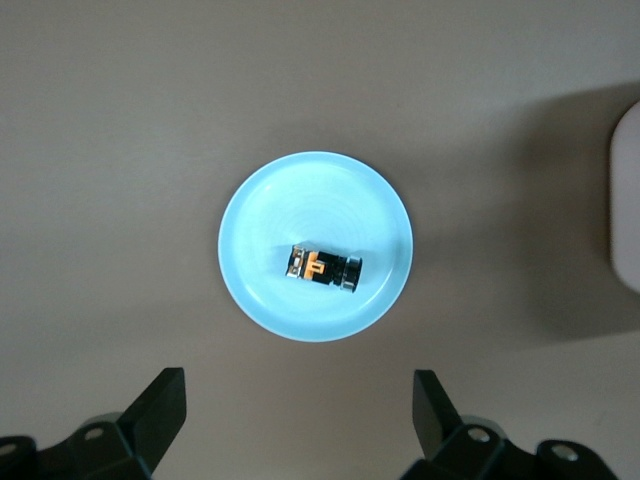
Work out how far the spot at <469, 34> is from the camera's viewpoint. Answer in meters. 0.355
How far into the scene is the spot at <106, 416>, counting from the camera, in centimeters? 42.1
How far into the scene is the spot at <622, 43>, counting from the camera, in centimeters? 36.1
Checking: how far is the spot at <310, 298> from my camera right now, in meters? 0.396
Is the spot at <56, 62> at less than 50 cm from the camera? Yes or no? yes
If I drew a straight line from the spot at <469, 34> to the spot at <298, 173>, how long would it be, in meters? 0.203
